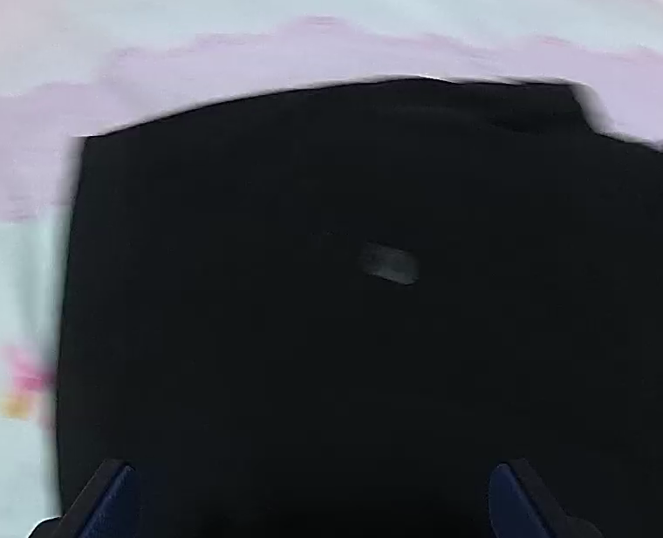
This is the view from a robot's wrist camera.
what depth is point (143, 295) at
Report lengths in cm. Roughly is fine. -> ~25 cm.
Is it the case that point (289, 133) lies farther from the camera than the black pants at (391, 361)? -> Yes.
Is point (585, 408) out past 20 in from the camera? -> No.
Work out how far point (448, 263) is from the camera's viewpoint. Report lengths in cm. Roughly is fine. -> ~24 cm.
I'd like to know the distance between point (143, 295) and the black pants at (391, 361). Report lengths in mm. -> ~124 mm.
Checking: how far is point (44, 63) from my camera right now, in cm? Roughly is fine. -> ~37 cm.
